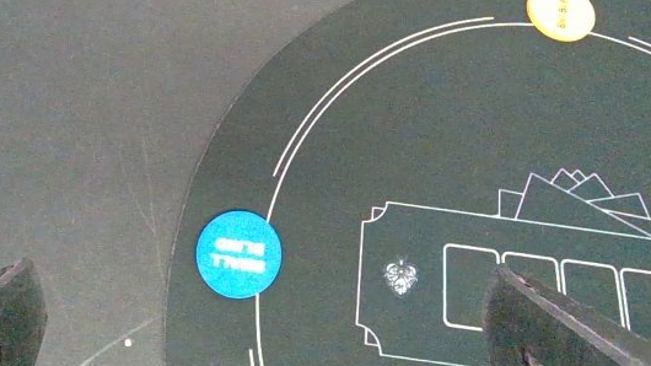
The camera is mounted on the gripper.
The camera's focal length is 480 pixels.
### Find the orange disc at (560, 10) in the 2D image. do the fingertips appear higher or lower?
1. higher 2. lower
2

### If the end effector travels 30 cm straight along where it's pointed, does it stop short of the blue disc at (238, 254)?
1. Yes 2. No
2

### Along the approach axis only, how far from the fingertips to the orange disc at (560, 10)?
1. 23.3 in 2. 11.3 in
2

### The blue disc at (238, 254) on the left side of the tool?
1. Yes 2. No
1

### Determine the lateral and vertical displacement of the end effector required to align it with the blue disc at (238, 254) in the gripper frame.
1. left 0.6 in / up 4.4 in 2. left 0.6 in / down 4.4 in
2

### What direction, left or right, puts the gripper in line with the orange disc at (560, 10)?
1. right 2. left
1

